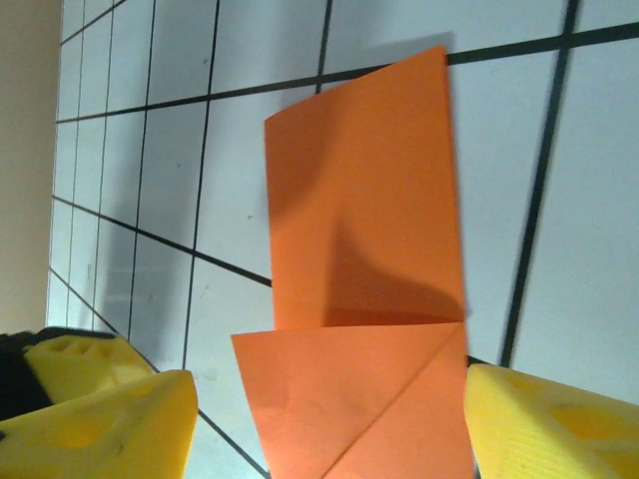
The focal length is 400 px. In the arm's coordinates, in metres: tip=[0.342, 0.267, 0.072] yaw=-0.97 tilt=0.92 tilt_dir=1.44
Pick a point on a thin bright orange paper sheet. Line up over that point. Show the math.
Thin bright orange paper sheet: pixel (353, 384)
Going straight down, the gripper lands at: (447, 353)
Error right in the picture ≈ -0.040 m
Error up in the picture ≈ -0.015 m
Picture right, in the arm's axes = (cos(yaw), sin(yaw)) = (cos(-0.97), sin(-0.97)) = (0.565, -0.825)
Picture up, in the arm's axes = (-sin(yaw), cos(yaw)) = (0.825, 0.565)
Move = error right · picture right + error up · picture up = -0.040 · (0.565, -0.825) + (-0.015) · (0.825, 0.565) = (-0.035, 0.025) m
New position = tip + move = (0.342, 0.267) + (-0.035, 0.025) = (0.307, 0.292) m
Length of the move = √((-0.035)² + 0.025²) = 0.043 m
Lined up to begin with (within 0.02 m)? 0.043 ≥ 0.02, so no
